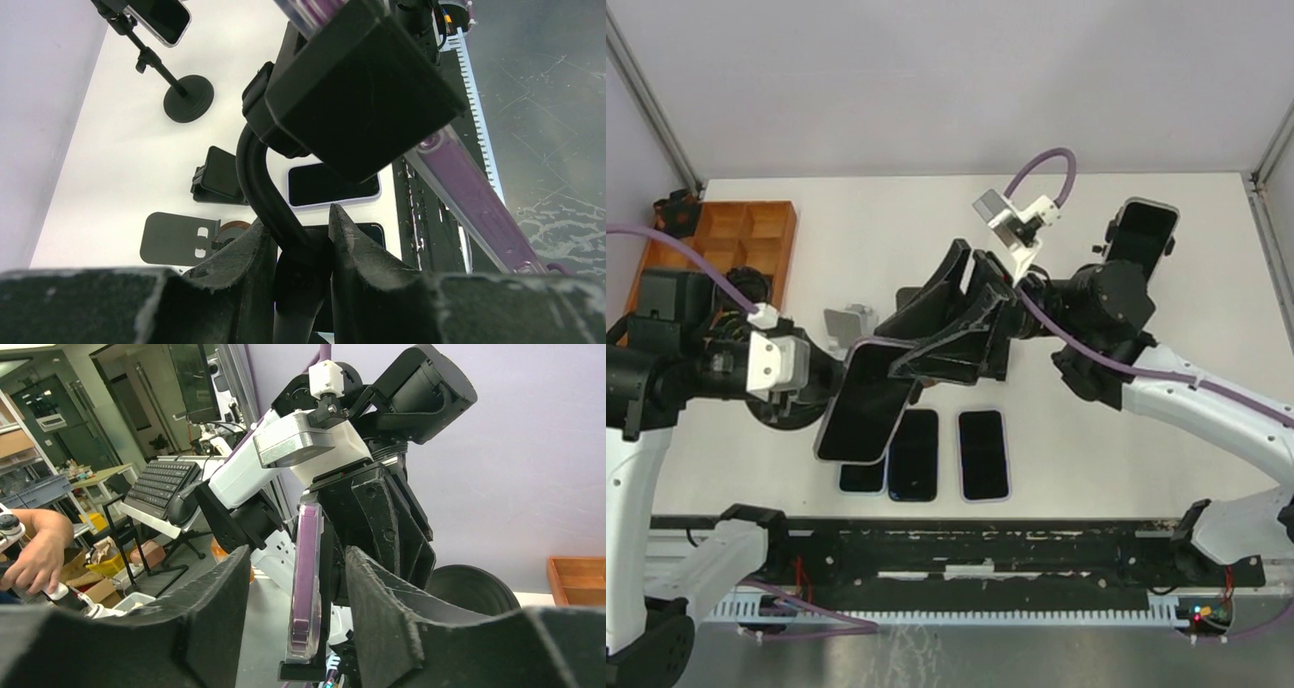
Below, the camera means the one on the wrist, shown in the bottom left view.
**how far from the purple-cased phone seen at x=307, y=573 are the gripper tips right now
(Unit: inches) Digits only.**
0.4

